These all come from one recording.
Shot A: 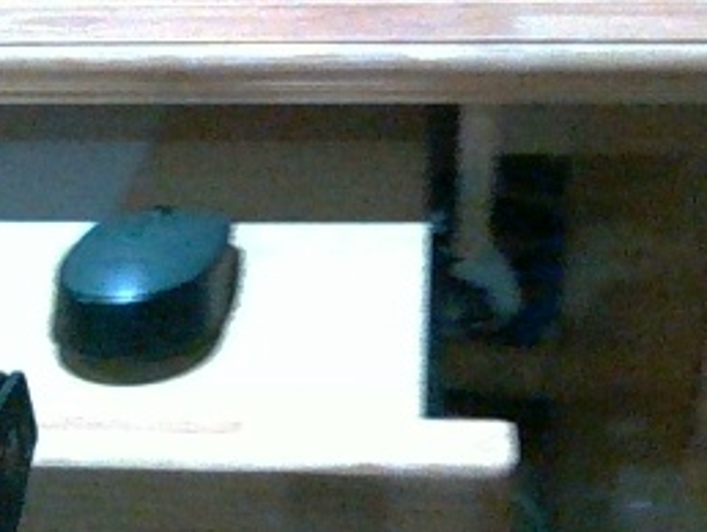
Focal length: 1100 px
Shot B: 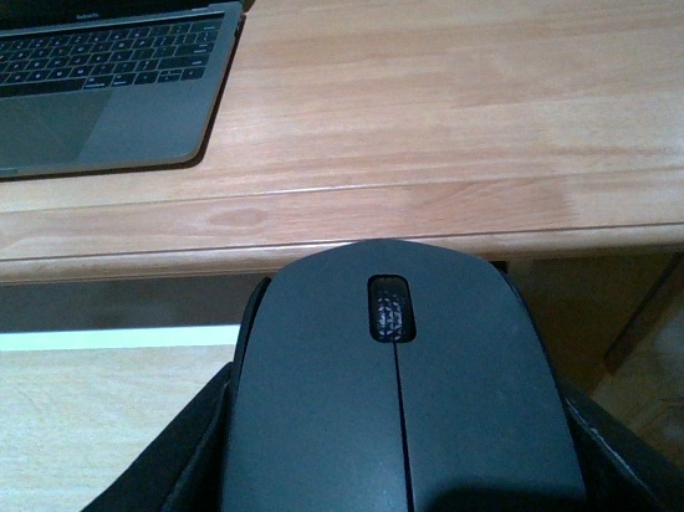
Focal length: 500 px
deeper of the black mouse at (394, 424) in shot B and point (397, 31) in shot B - point (397, 31) in shot B
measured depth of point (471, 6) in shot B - 41.1 centimeters
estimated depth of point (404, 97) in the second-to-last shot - 41.8 centimeters
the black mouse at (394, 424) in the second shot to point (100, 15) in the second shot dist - 51.8 centimeters
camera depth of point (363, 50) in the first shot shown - 41.1 centimeters
